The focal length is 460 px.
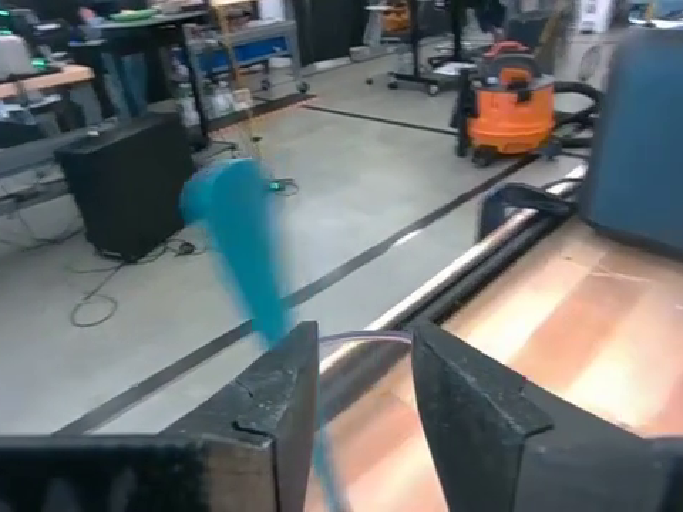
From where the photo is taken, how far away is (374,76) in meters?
4.91

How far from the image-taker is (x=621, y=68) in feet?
1.18

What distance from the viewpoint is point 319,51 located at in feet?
15.75

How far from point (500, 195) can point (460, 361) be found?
41.9 centimetres

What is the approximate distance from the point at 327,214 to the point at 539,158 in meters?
1.30

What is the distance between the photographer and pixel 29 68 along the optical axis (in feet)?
6.69

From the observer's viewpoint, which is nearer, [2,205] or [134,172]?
[134,172]

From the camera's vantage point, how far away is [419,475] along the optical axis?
252 mm

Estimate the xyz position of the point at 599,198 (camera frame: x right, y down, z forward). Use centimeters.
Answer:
(22.4, -5.0, 40.8)

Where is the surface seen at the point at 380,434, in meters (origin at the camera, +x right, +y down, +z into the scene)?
(0.023, 0.107, 0.276)

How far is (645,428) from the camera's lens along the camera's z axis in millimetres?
263

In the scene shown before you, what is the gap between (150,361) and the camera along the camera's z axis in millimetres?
1582

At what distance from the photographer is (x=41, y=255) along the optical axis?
234.0cm

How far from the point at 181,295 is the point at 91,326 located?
362mm

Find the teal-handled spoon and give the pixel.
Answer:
(238,242)

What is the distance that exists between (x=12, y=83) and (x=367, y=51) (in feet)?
12.97

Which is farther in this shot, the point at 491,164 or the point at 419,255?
the point at 491,164

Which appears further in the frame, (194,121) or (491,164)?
(194,121)
